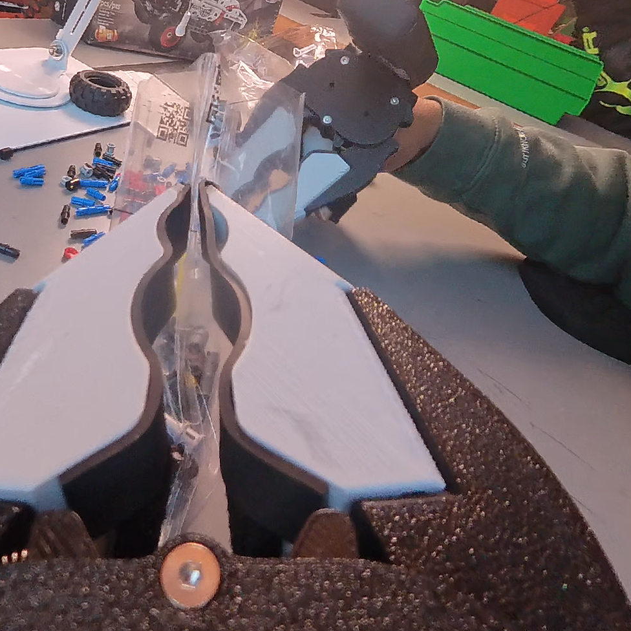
### So how far is the spot at pixel (x=375, y=391) from the spot at pixel (x=577, y=364)?
1: 22.3 inches
2: 11.0 inches
3: 15.7 inches
4: 7.7 inches
3

### Which one is more distant from the lens: the spot at pixel (x=335, y=134) or the spot at pixel (x=352, y=517)?
1: the spot at pixel (x=352, y=517)
2: the spot at pixel (x=335, y=134)
2

### Say the depth of the spot at pixel (x=620, y=85).
1: 75.6 inches
2: 37.4 inches
3: 53.2 inches
2

